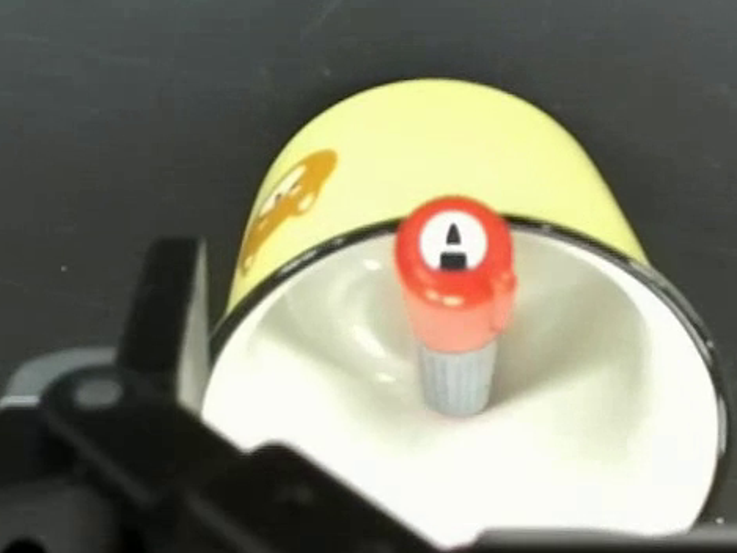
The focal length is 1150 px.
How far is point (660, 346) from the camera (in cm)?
19.8
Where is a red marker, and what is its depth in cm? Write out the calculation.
Location: (458, 258)
Edges: (409, 316), (514, 293)
Span in the image = √((514 − 409)² + (316 − 293)²) = 107 px
Actual span ≈ 1.7 cm
Depth = focal length × actual span ÷ span in the image = 1150 × 1.7 ÷ 107 = 18.3 cm
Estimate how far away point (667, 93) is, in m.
0.267
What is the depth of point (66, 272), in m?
0.293
